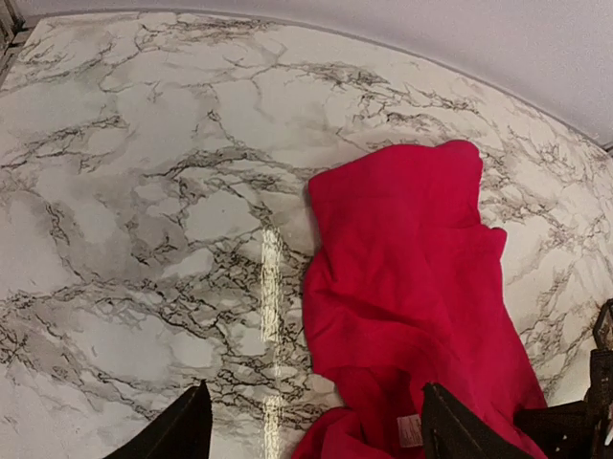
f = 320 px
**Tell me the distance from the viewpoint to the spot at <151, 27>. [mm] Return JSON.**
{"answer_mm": 272}

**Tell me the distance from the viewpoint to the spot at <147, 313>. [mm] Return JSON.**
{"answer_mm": 210}

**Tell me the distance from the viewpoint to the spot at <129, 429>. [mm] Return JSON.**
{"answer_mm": 181}

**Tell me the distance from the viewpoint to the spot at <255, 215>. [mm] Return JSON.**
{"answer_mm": 252}

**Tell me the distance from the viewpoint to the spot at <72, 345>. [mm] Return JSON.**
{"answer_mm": 184}

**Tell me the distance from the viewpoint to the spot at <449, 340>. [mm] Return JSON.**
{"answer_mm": 237}

